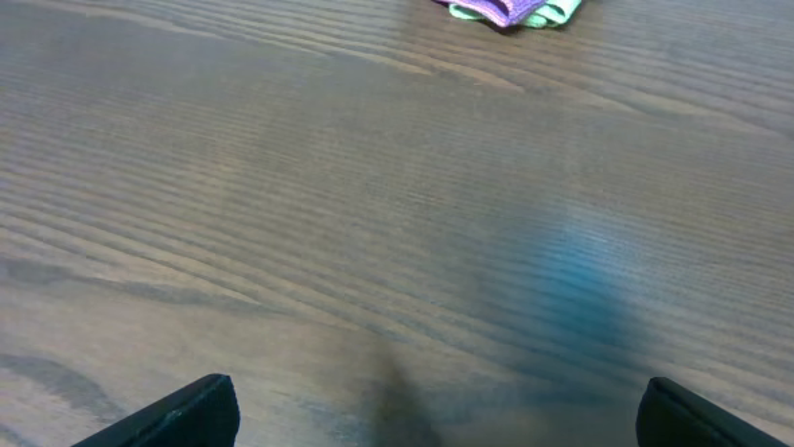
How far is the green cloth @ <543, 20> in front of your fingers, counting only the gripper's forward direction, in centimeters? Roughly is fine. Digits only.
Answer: 27
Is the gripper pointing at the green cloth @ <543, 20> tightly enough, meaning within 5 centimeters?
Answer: nope
